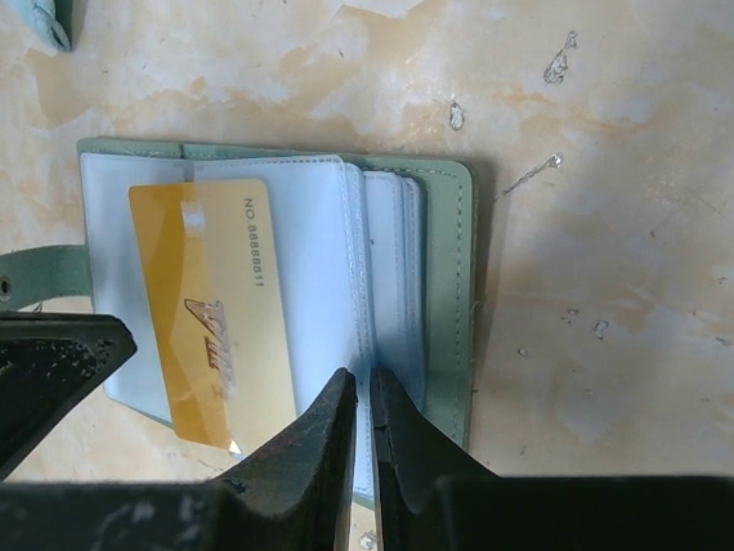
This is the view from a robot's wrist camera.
Prompt: Is the tan-orange card at (204,225) within a radius of 10cm around the gripper fingertips?
Response: yes

